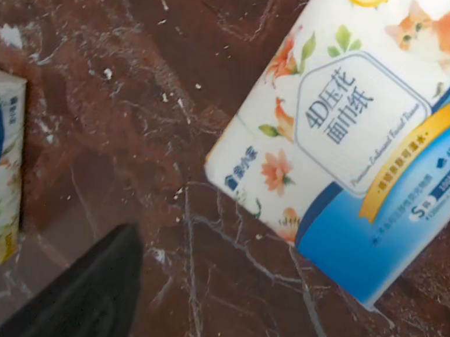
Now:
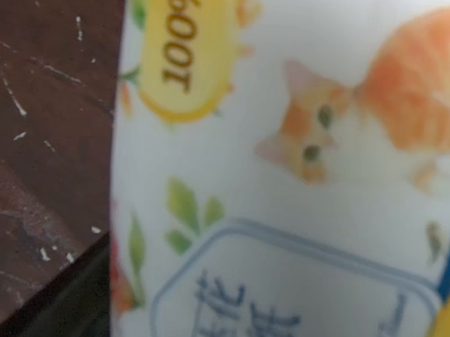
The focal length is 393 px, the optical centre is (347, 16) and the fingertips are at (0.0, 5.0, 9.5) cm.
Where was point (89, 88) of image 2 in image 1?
out of view
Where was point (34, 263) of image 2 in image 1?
[157, 102]
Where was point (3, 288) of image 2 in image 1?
[137, 115]
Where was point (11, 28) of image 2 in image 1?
out of view
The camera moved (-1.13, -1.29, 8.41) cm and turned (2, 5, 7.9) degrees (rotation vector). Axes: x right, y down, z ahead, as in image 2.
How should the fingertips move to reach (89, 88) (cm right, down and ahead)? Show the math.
Same point in image 1: out of view, so can't triangulate
Depth ≈ 13.7 cm
Right of the camera = (x - centre x) · depth / focal length = (89 - 347) · 13.7 / 393 = -9.0 cm
Down from the camera = (y - centre y) · depth / focal length = (88 - 16) · 13.7 / 393 = 2.5 cm
From the fingertips = (right, down, depth) - fingertips = (-9.0, 2.5, 13.7) - (0.0, 5.0, 9.5) = (-9.0, -2.5, 4.2) cm
Would the fingertips close on that exact spot? no
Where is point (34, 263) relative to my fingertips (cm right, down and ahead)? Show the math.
Same point in image 1: (157, 102)
Lens distortion: small
Without the rotation = (157, 102) rotated by (-2, -5, -7.9) degrees = (126, 150)
Disparity in y = 150 - 263 = -113 px
Pixels from centre = 150 - 16 = 134 px
Depth = (focal length · move down - pixels from centre · move ahead) / disparity = (393 · (-1.29) - 134 · 8.41) / (-113) = (-506.97 - 1126.94) / (-113) = -1633.91 / (-113) = 14.5 cm
Right of the camera ≈ -11.6 cm
Down from the camera ≈ 8.5 cm
From the fingertips = (right, down, depth) - fingertips = (-11.6, 8.5, 14.5) - (0.0, 5.0, 9.5) = (-11.6, 3.5, 5.0) cm
Would the fingertips close on that exact spot? no
